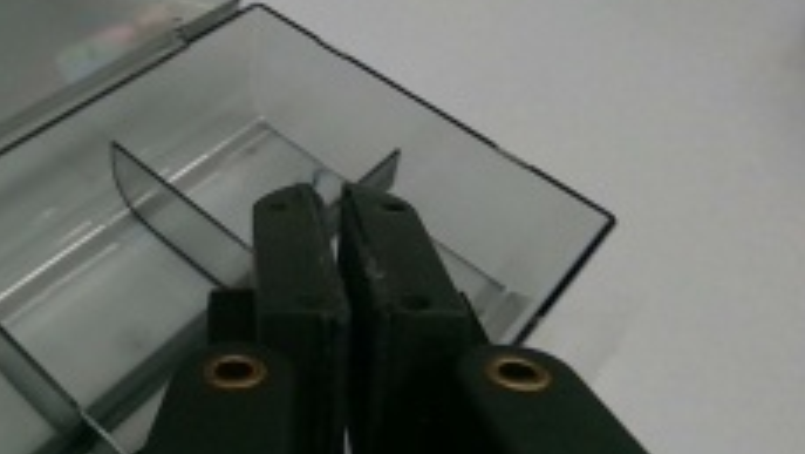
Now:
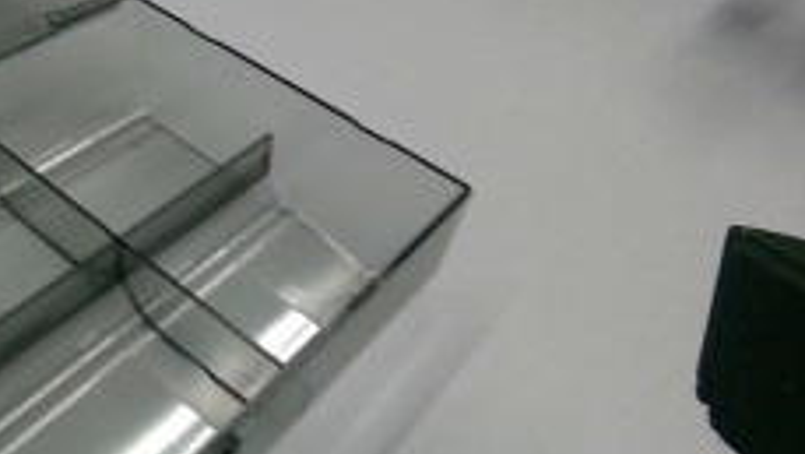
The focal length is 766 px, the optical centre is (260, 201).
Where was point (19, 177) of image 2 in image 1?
[151, 190]
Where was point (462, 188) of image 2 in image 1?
[608, 218]
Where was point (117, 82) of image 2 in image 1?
[236, 90]
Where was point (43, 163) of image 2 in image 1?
[172, 175]
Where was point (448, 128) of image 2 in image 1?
[557, 134]
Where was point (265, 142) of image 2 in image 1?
[393, 158]
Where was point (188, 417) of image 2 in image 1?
hidden
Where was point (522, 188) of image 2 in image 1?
[635, 199]
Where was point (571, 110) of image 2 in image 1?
[679, 116]
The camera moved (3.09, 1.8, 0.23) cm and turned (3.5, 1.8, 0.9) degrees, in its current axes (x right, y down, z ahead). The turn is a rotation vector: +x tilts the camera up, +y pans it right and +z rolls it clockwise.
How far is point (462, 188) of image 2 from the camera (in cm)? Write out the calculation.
Match in image 1: (608, 218)
Lens distortion: small
Corrected for the turn = (608, 218) rotated by (-3.5, -1.8, -0.9) degrees = (581, 259)
Shift in x = 581 − 462 = 119 px
Pixels from centre = 581 − 260 = 321 px
Depth = (focal length × move right − pixels from centre × move ahead) / shift = (766 × 3.09 − 321 × 0.23) / 119 = (2366.94 − 73.83) / 119 = 2293.11 / 119 = 19.3 cm
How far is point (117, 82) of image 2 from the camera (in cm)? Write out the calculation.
Match in image 1: (236, 90)
Lens distortion: small
Corrected for the turn = (236, 90) rotated by (-3.5, -1.8, -0.9) degrees = (211, 138)
Shift in x = 211 − 117 = 94 px
Pixels from centre = 211 − 260 = -49 px
Depth = (focal length × move right − pixels from centre × move ahead) / shift = (766 × 3.09 − (-49) × 0.23) / 94 = (2366.94 − (-11.27)) / 94 = 2378.21 / 94 = 25.3 cm
